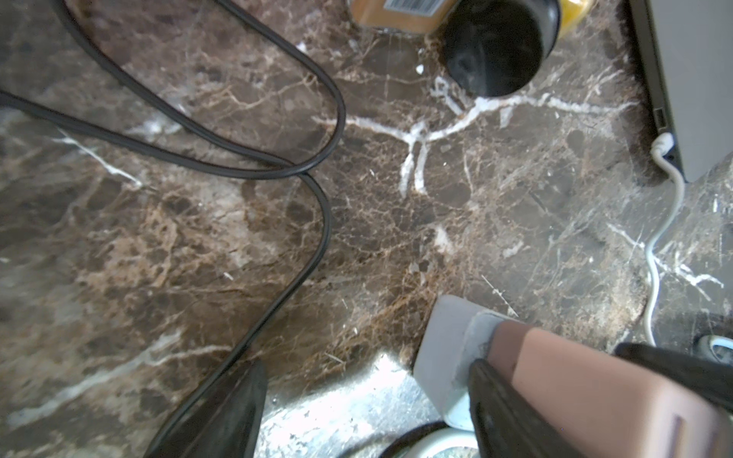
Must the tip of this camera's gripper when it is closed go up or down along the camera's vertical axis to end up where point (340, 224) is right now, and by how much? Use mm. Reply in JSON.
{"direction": "up", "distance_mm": 52}

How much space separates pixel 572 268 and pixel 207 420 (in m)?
0.195

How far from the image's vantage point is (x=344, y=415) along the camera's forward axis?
0.362 feet

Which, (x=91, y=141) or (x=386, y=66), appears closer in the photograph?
(x=91, y=141)

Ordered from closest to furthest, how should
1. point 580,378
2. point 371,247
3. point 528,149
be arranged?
1. point 580,378
2. point 371,247
3. point 528,149

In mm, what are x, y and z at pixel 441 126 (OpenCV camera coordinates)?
(39, -47, 126)

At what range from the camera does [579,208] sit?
161 mm

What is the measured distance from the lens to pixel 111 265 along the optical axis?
0.273 feet

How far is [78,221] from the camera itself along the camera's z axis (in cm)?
8.0

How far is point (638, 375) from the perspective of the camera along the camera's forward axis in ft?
0.200

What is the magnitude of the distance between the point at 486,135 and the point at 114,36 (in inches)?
6.13

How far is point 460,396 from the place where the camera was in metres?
0.098

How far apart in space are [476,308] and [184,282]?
110mm

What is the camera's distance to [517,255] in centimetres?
14.3

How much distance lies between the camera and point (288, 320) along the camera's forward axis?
4.02 inches

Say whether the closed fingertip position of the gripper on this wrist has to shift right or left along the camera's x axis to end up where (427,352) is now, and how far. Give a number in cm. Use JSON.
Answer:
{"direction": "right", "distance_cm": 2.9}

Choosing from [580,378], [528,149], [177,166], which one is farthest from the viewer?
[528,149]

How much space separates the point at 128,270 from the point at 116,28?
74 mm

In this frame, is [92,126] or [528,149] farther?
[528,149]

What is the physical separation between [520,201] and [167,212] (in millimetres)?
166

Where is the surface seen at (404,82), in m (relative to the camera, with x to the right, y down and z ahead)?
(0.019, -0.063, 0.119)

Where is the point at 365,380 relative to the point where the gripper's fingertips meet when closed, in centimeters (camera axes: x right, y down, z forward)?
(0.1, 1.2, 1.8)

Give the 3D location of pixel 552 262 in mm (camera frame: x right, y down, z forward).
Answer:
(114, 19, 153)

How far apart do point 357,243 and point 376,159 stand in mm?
36

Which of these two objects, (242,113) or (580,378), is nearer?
(580,378)

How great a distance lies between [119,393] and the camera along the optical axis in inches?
3.32

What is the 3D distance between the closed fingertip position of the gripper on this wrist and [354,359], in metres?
0.017
